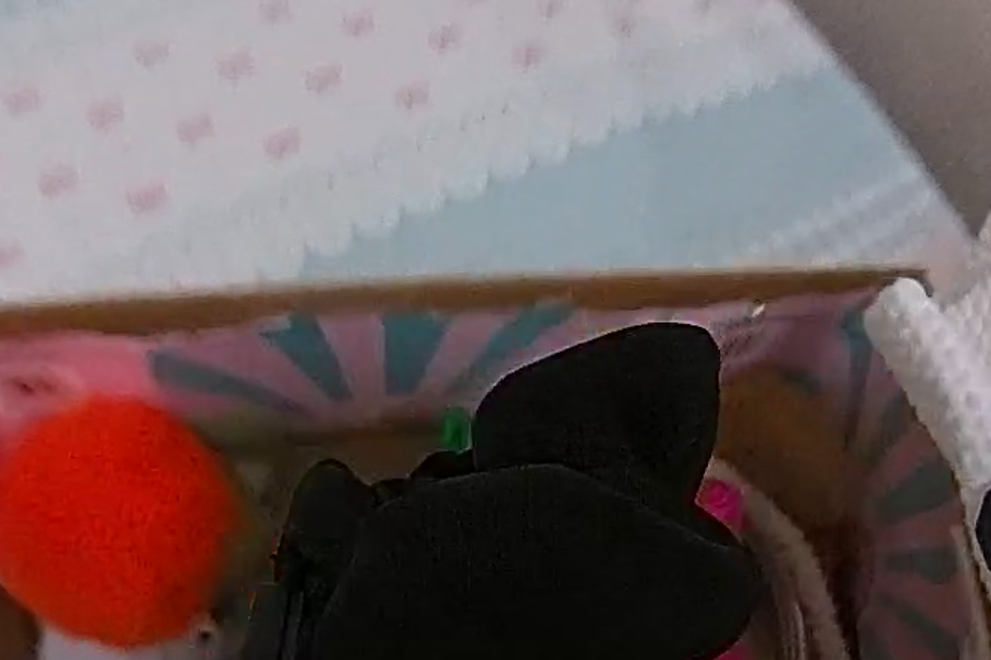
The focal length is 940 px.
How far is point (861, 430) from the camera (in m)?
0.300
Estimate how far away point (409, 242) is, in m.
0.363
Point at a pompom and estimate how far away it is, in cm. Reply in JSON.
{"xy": [105, 509], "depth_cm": 24.2}
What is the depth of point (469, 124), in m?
0.389
